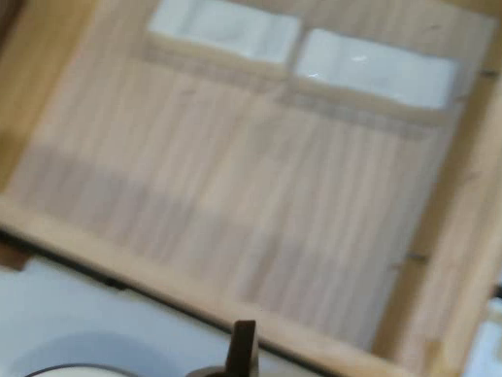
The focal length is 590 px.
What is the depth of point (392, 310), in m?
0.391
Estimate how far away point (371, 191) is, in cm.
41.2
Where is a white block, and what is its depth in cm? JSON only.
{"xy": [226, 33], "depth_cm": 42.3}
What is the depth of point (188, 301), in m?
0.319
